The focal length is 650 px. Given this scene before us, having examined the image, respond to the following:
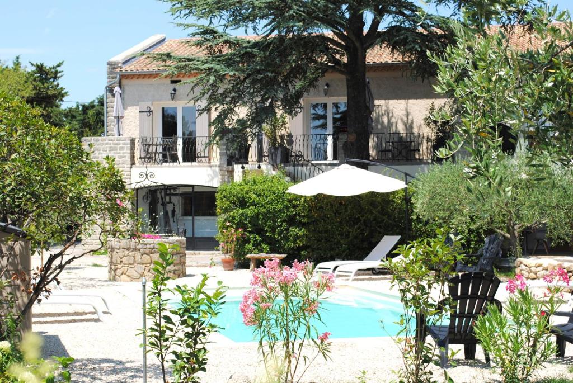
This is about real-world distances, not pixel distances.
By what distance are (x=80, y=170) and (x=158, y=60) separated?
12637 mm

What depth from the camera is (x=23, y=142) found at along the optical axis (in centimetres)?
585

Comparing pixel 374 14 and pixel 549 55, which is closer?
pixel 549 55

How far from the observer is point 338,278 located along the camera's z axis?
51.7 feet

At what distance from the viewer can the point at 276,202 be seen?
1733 centimetres

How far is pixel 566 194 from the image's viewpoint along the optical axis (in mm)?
14125

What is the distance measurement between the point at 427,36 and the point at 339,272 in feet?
21.9

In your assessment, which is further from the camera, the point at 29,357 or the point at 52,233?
the point at 52,233

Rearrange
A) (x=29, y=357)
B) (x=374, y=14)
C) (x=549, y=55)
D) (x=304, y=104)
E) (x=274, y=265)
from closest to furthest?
(x=29, y=357), (x=549, y=55), (x=274, y=265), (x=374, y=14), (x=304, y=104)

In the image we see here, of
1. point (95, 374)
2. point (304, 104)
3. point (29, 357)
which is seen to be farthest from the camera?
point (304, 104)

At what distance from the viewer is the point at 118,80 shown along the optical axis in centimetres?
2508

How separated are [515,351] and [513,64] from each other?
2477 millimetres

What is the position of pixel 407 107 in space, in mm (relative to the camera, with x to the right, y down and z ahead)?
(4530, -3153, 24312)

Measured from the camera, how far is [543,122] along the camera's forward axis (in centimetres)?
465

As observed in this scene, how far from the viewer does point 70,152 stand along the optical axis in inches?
241

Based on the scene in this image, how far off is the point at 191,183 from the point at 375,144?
6.96 metres

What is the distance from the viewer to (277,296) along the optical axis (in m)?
5.66

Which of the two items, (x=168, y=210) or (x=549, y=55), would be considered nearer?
(x=549, y=55)

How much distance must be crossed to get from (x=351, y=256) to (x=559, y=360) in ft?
36.4

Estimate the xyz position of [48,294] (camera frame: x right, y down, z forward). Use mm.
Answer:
(-2446, 1063, 6648)

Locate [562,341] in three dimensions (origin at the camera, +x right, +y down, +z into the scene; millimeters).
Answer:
(2992, 1625, 7012)

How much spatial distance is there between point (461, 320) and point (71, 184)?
4108mm

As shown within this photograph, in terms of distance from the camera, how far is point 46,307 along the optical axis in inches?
424
